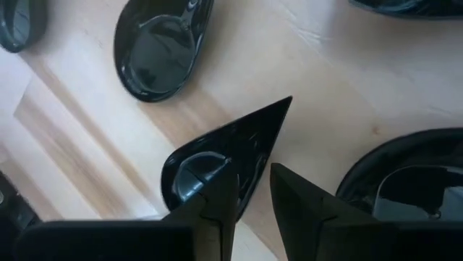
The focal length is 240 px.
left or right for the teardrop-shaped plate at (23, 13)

Left

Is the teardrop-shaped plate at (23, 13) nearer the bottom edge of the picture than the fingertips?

No

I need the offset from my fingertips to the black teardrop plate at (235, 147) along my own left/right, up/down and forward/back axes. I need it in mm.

9 mm left; 8 mm up; 11 mm forward

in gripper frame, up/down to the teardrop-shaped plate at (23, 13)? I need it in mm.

74 mm up

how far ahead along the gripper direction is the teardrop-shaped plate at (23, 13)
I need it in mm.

64 mm

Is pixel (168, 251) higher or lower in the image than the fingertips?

Lower

